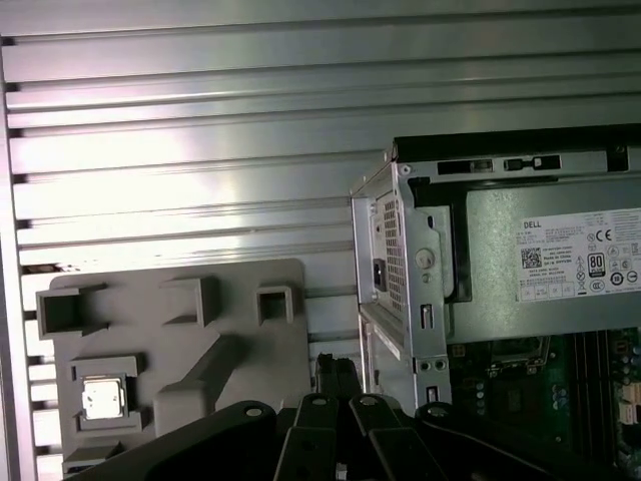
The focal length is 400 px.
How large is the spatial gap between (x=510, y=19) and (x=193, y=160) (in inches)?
12.27

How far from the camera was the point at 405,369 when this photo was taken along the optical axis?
0.647ft

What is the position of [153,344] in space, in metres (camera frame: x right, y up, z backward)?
(-0.142, -0.083, -0.341)

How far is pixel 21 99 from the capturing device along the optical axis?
34.2cm

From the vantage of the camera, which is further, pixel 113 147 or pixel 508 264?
pixel 113 147

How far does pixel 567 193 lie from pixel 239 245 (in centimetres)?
24.8

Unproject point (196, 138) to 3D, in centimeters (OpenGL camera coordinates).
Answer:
(-10.7, 9.6, -34.8)

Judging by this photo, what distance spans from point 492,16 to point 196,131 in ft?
0.935

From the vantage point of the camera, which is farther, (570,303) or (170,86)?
(170,86)

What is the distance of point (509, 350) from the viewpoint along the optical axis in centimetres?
34.0

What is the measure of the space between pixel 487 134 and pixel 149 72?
0.296 m

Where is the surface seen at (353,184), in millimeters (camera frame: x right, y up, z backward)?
(31, 56, -352)

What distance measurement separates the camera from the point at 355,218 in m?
0.344

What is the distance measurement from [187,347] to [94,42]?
0.278 meters

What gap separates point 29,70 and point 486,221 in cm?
39.2

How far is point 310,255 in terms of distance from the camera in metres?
0.352

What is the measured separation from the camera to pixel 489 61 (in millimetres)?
355

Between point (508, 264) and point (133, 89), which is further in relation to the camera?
point (133, 89)

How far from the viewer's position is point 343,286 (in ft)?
1.157

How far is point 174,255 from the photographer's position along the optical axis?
349 mm

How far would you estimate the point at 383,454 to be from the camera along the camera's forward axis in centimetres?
8.4
